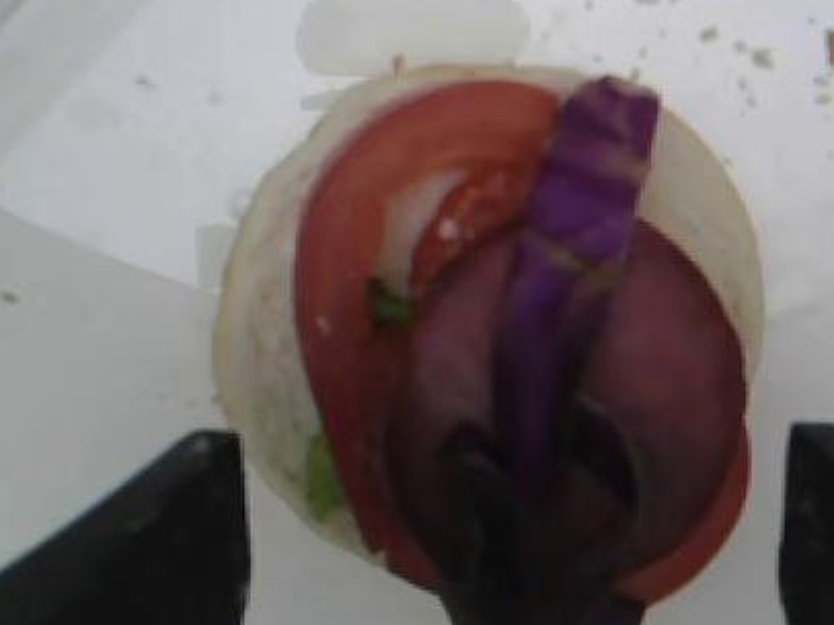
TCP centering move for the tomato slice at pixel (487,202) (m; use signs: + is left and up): 0.004, 0.022
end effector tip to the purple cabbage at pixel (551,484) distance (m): 0.026
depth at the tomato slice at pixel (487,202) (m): 0.159
